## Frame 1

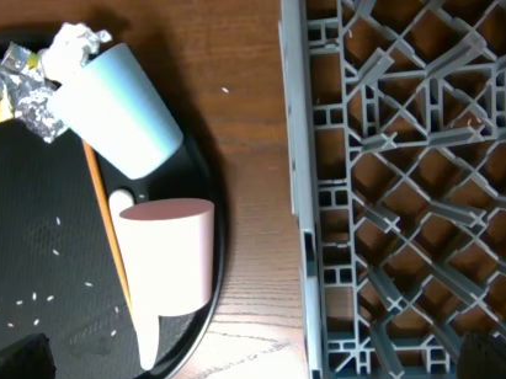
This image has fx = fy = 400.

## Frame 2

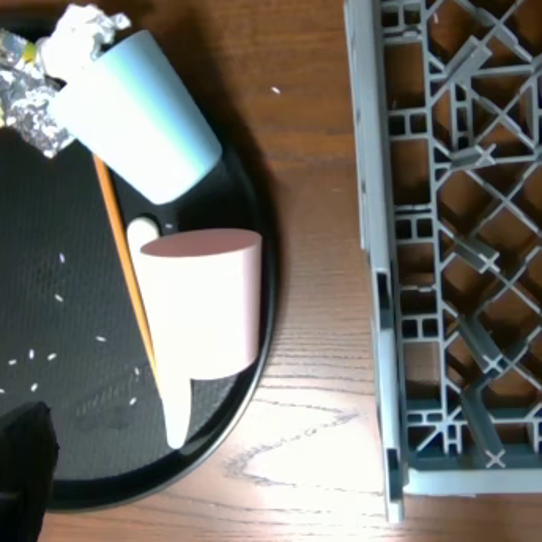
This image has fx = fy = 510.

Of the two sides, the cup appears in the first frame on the left.
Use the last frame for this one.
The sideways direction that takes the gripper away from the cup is right.
